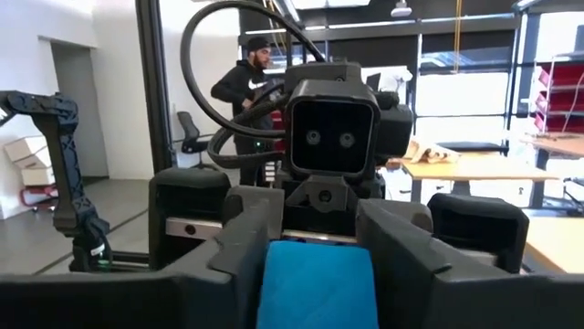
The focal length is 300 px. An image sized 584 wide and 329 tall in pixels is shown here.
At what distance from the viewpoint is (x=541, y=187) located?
2.790 metres

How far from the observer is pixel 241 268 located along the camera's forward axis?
0.067 metres

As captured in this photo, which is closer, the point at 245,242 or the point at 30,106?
the point at 245,242

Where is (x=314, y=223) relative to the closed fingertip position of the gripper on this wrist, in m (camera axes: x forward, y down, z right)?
(0.055, 0.015, 0.003)

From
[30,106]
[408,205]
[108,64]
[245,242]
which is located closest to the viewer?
[245,242]

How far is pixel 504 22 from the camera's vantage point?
12.546 ft

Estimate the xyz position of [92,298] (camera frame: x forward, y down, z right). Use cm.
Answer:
(3.5, 1.6, -2.4)

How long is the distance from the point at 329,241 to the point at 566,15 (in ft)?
16.989

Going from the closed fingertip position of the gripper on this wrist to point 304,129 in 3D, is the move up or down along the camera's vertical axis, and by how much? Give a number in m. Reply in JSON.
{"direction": "up", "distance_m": 0.036}

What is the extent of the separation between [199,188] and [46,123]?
0.692 m

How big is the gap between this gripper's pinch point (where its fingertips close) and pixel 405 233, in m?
0.037

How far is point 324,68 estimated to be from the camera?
205mm

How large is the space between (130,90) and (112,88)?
0.290 metres

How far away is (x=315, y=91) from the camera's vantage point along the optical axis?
0.161 m

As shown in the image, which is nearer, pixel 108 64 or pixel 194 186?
pixel 194 186

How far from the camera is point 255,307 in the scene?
0.275 ft

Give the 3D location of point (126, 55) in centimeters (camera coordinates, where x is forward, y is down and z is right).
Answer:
(415.4, -148.6, -228.9)

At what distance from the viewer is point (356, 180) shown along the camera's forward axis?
17.0 cm

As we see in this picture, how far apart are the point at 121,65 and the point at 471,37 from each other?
4797mm

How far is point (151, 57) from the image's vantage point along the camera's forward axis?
1.844 feet

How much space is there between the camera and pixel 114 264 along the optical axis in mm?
717

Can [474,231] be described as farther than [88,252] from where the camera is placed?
No

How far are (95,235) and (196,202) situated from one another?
684 millimetres

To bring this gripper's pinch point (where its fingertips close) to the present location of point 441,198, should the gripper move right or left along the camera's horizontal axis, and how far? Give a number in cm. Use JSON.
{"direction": "right", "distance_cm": 6.6}

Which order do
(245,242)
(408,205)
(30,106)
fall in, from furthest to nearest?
(30,106) → (408,205) → (245,242)

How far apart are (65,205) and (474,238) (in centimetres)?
79.0

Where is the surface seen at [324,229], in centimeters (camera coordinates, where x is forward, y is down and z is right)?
(16.4, 3.7, 1.9)
